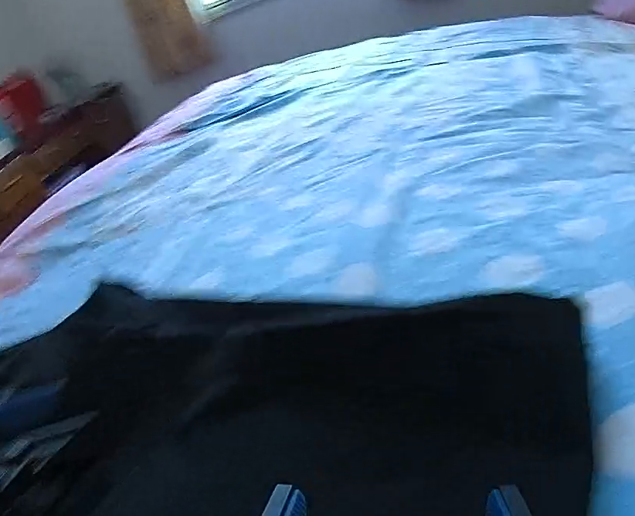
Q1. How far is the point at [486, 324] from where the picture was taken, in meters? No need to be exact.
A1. It's roughly 0.2 m from the lens.

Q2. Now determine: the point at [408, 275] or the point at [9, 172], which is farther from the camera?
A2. the point at [9, 172]

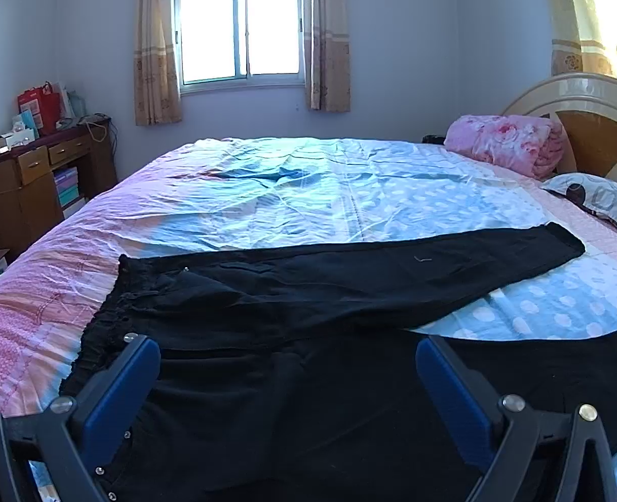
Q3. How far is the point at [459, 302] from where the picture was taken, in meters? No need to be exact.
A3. It's roughly 0.4 m from the lens.

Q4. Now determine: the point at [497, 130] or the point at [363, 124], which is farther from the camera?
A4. the point at [363, 124]

